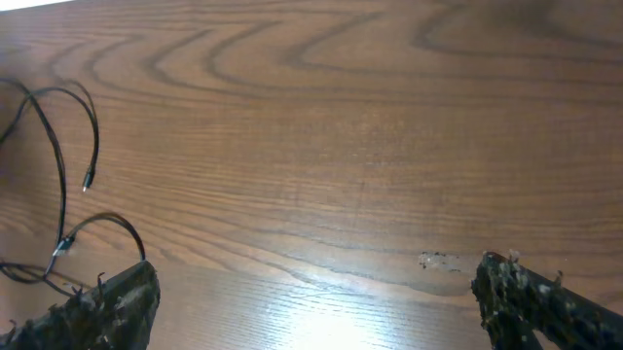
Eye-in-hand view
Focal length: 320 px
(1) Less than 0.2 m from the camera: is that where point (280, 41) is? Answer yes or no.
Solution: no
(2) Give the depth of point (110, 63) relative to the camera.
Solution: 432 mm
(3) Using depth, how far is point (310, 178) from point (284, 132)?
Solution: 58 mm
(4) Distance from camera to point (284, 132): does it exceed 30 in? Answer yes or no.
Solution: no
